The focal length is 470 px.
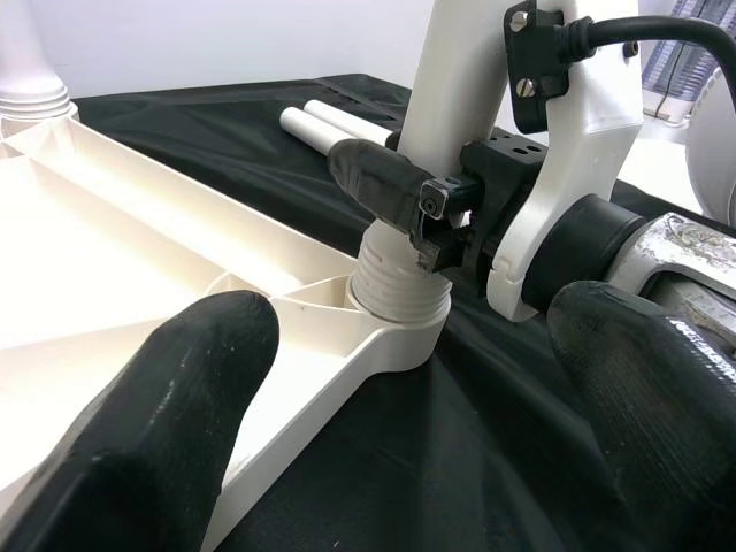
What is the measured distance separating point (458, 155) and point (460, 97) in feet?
0.07

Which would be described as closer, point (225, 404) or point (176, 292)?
point (225, 404)

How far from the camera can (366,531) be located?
0.18 metres

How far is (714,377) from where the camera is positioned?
6.2 centimetres

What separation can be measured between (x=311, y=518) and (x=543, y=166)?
0.511ft

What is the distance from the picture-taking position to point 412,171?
0.18 meters

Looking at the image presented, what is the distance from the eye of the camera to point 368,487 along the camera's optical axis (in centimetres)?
19.5

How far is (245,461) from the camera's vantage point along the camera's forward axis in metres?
0.17

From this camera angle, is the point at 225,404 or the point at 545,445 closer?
the point at 225,404

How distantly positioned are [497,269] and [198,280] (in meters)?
0.17

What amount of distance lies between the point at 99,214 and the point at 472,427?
250 millimetres

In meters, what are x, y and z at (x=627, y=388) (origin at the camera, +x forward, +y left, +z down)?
(0.072, -0.039, 0.018)

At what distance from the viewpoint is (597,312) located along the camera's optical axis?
0.08 metres

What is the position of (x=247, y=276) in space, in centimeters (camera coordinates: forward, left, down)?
(27.1, 7.2, 0.2)

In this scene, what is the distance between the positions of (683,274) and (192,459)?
0.14 m

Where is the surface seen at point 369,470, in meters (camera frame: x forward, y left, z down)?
(0.201, 0.001, 0.085)

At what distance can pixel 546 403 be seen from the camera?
236 millimetres

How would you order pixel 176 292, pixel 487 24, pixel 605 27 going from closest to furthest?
1. pixel 605 27
2. pixel 487 24
3. pixel 176 292

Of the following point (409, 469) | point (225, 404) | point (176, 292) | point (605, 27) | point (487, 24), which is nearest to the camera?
point (225, 404)

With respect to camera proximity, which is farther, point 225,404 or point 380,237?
point 380,237

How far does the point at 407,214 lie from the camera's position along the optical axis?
18.1 centimetres

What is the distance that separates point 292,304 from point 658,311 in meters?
0.17

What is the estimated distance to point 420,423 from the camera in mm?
223
